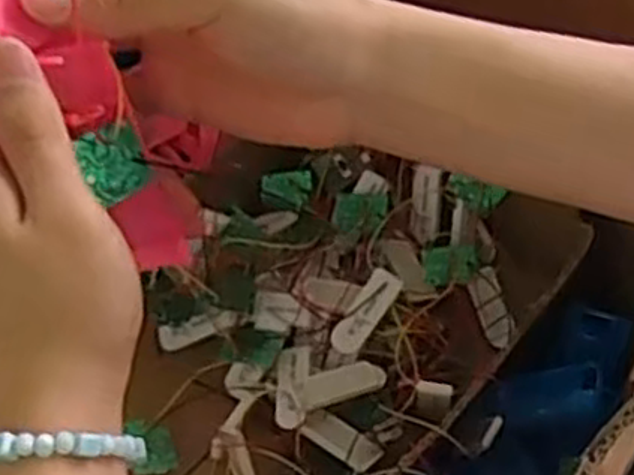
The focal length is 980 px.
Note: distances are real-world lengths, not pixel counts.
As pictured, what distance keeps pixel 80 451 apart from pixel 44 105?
11.1cm

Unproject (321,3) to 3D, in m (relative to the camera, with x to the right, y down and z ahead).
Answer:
(0.003, -0.080, 0.350)

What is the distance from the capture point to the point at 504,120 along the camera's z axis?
358 mm

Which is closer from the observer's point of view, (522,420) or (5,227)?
(5,227)

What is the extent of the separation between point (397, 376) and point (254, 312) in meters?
0.10

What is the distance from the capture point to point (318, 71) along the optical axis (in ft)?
1.15

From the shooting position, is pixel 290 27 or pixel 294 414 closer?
pixel 290 27

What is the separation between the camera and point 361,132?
0.37 meters

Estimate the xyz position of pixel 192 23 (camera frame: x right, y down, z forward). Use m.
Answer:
(-0.040, -0.070, 0.346)

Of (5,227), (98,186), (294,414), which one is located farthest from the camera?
(294,414)

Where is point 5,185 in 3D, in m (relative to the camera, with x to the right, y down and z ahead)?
(-0.096, -0.015, 0.329)

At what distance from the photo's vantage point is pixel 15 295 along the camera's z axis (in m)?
0.33

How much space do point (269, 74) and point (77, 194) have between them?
76mm

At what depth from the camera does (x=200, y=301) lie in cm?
60.4

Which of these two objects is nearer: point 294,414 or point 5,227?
point 5,227

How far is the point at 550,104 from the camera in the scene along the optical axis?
0.35 meters

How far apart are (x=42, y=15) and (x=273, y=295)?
301 mm

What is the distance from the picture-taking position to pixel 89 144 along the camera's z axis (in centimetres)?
36.2

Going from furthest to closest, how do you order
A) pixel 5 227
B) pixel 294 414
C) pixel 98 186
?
1. pixel 294 414
2. pixel 98 186
3. pixel 5 227

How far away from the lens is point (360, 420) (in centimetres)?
59.2

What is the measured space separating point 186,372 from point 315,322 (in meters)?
0.09

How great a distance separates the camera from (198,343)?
24.92 inches

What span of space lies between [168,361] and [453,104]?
335mm
